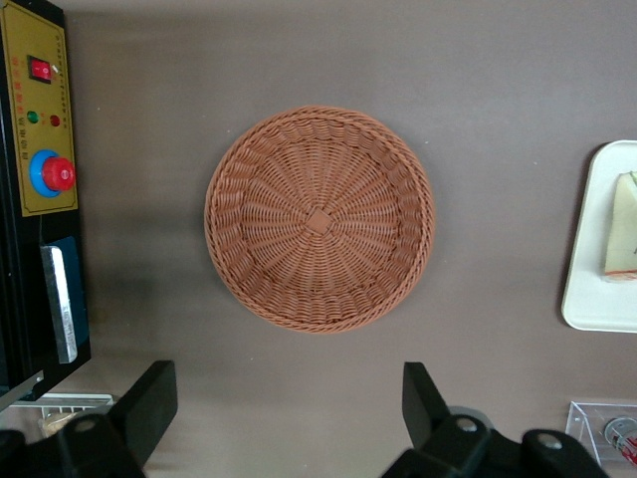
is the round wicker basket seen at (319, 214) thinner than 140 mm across no
